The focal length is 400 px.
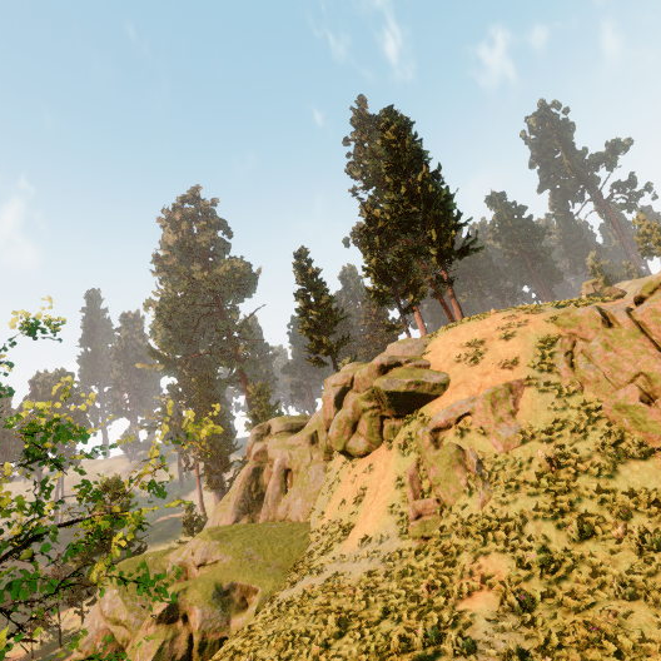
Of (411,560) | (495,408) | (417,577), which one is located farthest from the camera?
(495,408)

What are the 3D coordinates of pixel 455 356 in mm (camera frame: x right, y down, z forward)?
(5598, 1128, 18023)

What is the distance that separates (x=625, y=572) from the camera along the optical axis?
876cm

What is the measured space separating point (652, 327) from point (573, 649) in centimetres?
1007

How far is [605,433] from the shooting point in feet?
38.7

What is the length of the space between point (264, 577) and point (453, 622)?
9796 mm

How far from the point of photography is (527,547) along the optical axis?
409 inches

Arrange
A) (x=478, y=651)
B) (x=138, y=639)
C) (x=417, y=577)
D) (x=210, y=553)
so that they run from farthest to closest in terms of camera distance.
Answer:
(x=210, y=553) > (x=138, y=639) > (x=417, y=577) > (x=478, y=651)

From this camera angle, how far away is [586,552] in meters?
9.64

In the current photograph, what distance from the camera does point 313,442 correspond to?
28.7m

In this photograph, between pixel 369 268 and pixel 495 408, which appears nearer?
pixel 495 408

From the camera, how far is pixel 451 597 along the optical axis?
10454mm

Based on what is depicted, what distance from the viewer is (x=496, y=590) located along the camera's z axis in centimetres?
995

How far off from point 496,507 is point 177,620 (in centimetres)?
1310

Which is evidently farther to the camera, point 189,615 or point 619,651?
point 189,615

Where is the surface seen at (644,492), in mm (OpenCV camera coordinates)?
(7664, 3947, 9885)

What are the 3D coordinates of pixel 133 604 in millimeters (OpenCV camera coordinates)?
(-9627, 13325, 19995)

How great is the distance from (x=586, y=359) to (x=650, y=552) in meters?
6.66

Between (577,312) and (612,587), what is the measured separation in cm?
957

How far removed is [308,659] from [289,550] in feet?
30.4

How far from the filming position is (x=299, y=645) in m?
11.3

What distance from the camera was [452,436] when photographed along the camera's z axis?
15.3 m

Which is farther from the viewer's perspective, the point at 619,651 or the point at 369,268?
the point at 369,268
